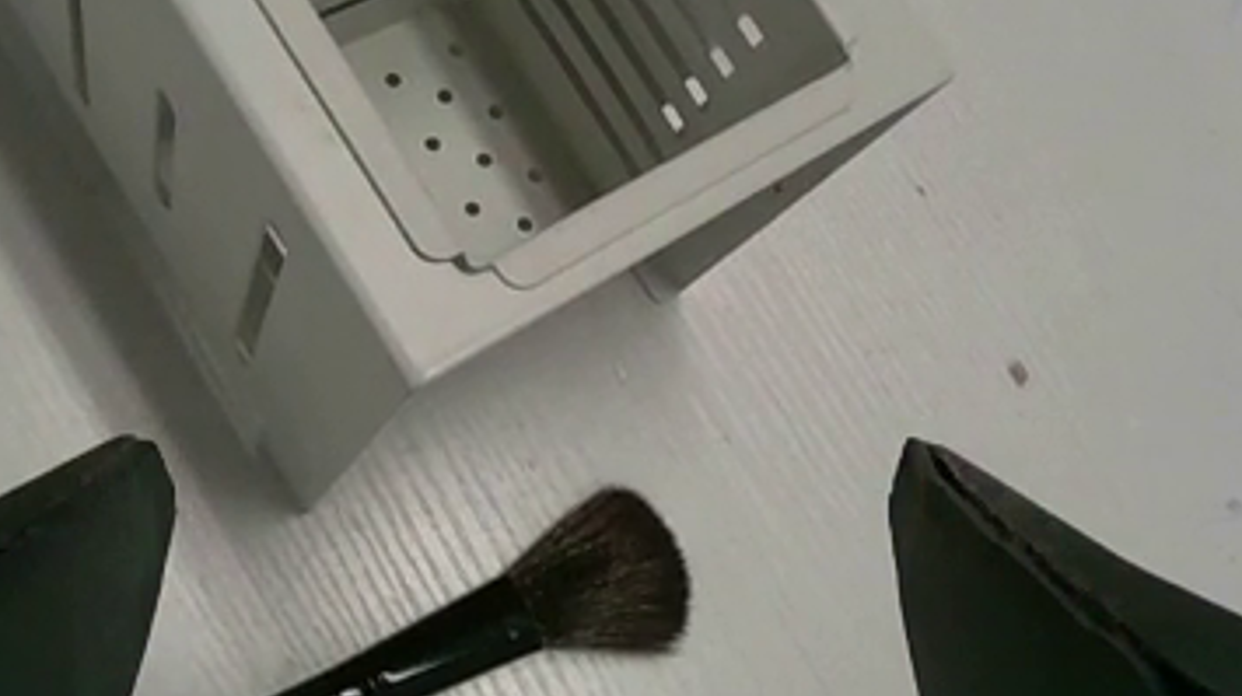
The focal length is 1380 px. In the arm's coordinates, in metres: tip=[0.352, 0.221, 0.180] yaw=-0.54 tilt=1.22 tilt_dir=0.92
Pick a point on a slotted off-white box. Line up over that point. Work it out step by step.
Slotted off-white box: at (425, 26)
Where the gripper would land: (332, 625)
Gap right in the picture ~ 0.008 m
Gap up in the picture ~ 0.133 m
Picture right, in the arm's axes = (cos(yaw), sin(yaw)) = (cos(-0.54), sin(-0.54)) = (0.858, -0.514)
Picture up, in the arm's axes = (-sin(yaw), cos(yaw)) = (0.514, 0.858)
Move = gap right * picture right + gap up * picture up = 0.008 * (0.858, -0.514) + 0.133 * (0.514, 0.858) = (0.075, 0.110) m
New position = tip + move = (0.352, 0.221) + (0.075, 0.110) = (0.427, 0.331) m
Distance to move = sqrt(0.075**2 + 0.110**2) = 0.133 m
Lined up before moving (within 0.02 m)? 0.133 >= 0.02, so no
